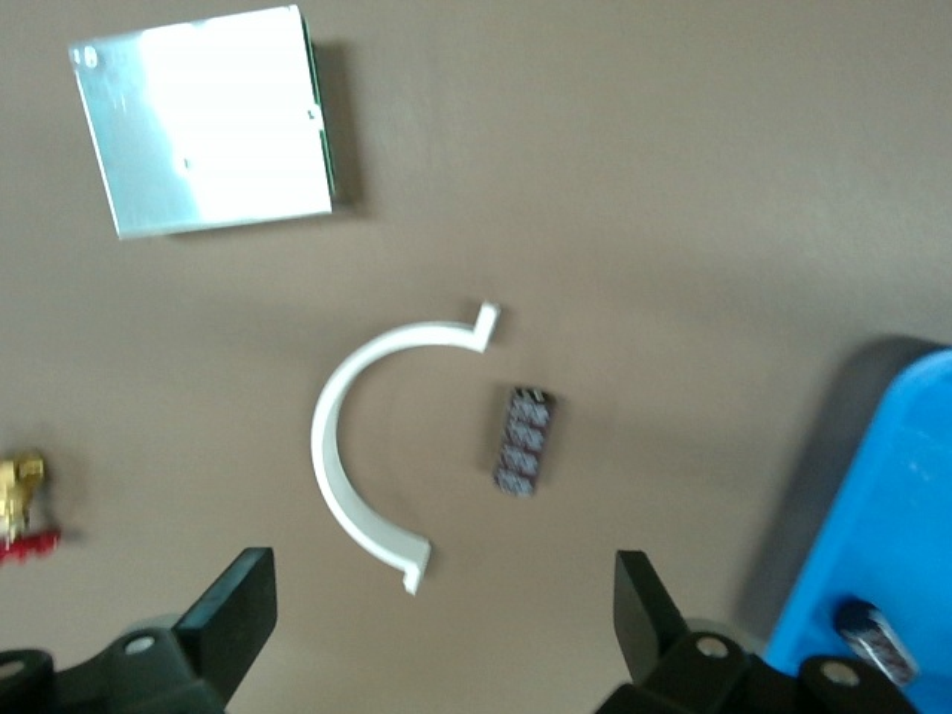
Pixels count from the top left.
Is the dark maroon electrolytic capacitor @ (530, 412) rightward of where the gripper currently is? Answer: Yep
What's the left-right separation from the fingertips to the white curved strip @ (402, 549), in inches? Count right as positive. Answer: -1.7
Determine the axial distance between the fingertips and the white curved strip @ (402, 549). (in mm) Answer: 214
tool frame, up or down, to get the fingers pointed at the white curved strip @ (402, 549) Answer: down
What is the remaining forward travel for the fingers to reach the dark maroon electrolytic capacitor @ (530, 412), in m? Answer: 0.177
